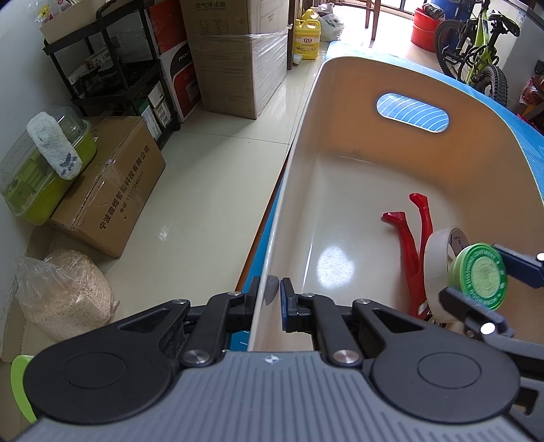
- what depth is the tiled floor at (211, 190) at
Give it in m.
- 0.782 meters.
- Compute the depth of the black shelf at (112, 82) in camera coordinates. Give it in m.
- 0.597 meters.
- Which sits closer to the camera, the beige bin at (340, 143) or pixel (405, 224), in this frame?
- Pixel (405, 224).
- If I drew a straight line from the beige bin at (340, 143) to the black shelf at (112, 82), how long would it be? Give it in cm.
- 76.0 centimeters.
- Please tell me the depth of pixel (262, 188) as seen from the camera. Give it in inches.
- 30.8 inches.
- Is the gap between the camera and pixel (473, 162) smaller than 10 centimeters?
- Nope.
